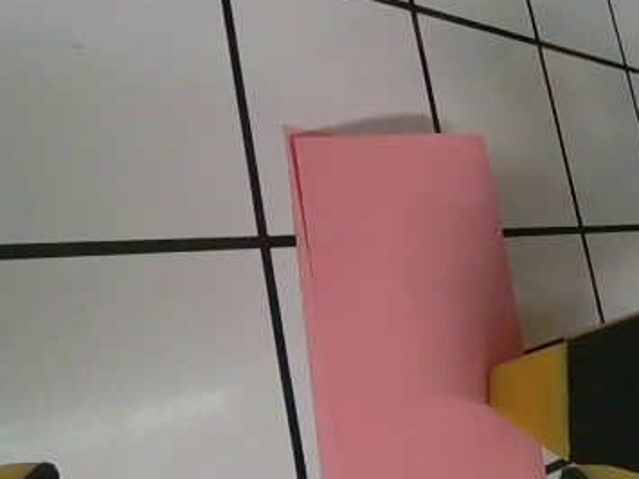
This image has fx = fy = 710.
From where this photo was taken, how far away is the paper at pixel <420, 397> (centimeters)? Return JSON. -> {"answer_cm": 25.3}
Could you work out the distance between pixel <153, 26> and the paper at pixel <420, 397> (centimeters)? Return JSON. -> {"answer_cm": 15.3}
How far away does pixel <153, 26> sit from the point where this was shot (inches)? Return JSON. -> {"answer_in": 8.5}
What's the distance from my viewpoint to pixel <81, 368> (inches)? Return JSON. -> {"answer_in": 7.0}
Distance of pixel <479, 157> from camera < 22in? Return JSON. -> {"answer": true}
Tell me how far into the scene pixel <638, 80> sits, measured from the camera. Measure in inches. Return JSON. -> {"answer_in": 17.7}
